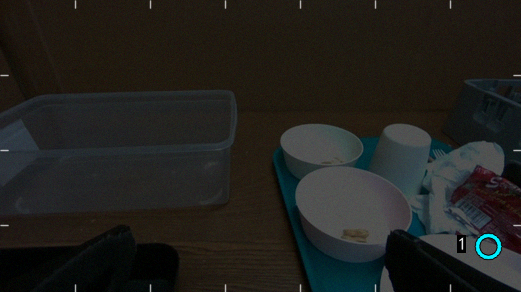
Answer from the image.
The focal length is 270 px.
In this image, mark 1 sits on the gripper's right.
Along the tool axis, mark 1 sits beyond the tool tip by 0.114 metres.
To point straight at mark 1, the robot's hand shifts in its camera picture down.
